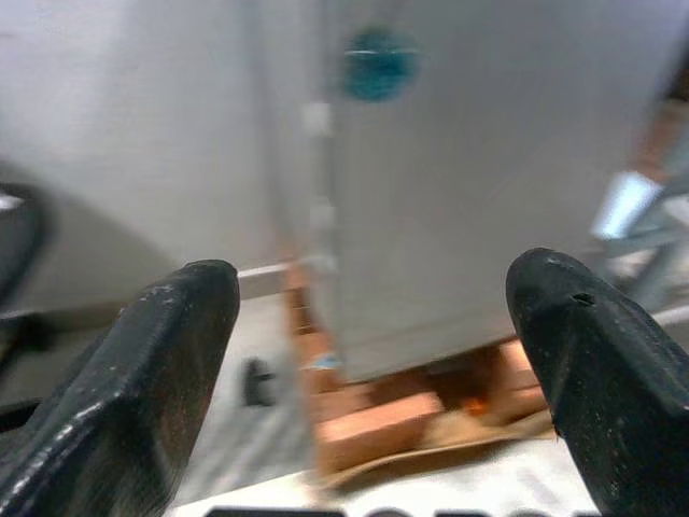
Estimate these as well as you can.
Query: Which is the closer of the two, the spot at x=352, y=344 or the spot at x=29, y=177?
Result: The spot at x=352, y=344
Query: The spot at x=646, y=335 closer than 0.13 metres to the lens?
Result: Yep
Query: In the actual world, the spot at x=646, y=335 is how far from the spot at x=134, y=344?
Result: About 0.076 metres
Query: What's the distance from my viewpoint to the spot at x=134, y=344?
Result: About 0.063 metres
Query: Between the spot at x=549, y=465 and the spot at x=156, y=365, what's the distance?
Result: About 0.969 metres
Query: From this vantage point, how far off is the spot at x=156, y=365?
Result: About 0.062 metres
Query: What depth would a depth sensor at the camera report for the spot at x=549, y=465?
Result: About 0.842 metres
Query: Distance from the spot at x=29, y=177 to the spot at x=526, y=327?
Result: About 1.025 metres
